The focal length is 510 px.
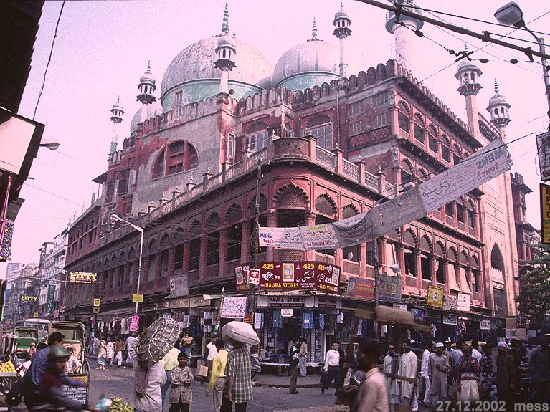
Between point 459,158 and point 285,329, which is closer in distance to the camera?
point 285,329

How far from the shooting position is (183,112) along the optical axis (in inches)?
1596

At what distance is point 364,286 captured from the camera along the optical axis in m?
25.0

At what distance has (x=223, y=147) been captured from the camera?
122 feet

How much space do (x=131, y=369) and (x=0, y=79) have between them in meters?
21.5

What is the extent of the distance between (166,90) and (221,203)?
929 inches

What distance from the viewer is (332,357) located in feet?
53.6

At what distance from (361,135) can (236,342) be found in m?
27.3

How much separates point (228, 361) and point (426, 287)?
27.0 metres

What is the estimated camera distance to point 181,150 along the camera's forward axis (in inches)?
1570

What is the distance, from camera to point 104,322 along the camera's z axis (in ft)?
144

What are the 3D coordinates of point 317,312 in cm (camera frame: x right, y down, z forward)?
(205, 519, 2471)

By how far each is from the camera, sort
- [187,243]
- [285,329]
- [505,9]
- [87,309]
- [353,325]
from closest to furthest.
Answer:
[353,325] < [505,9] < [285,329] < [187,243] < [87,309]

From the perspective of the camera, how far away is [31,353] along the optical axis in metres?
18.9

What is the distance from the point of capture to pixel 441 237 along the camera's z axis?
35823mm

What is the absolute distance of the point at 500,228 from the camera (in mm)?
47638

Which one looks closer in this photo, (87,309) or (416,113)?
(416,113)

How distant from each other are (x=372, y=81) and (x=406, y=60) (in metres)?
7.05

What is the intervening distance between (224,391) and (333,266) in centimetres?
1603

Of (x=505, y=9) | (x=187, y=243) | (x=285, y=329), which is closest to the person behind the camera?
(x=505, y=9)

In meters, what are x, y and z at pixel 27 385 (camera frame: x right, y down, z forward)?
(-2.91, 2.11, 5.97)

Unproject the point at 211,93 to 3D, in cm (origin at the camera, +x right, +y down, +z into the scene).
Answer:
(-560, -999, 4510)

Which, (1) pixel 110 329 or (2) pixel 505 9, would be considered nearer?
(2) pixel 505 9
